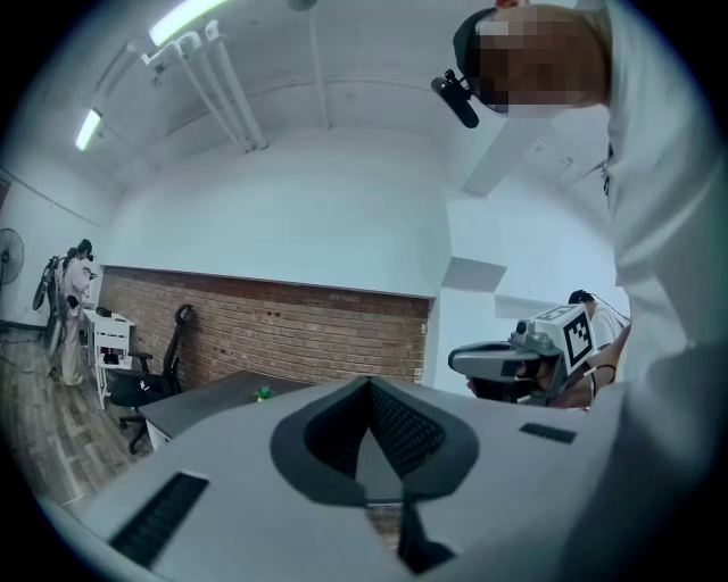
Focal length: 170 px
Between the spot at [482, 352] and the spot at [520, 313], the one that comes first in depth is the spot at [482, 352].
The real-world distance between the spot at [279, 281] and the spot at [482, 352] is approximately 114.8 cm.
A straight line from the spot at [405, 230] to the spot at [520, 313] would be 117.3 cm long.
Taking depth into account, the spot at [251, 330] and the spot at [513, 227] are 230.3 cm apart.
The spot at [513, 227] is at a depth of 117.9 cm.
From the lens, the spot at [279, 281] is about 107.0 cm away.
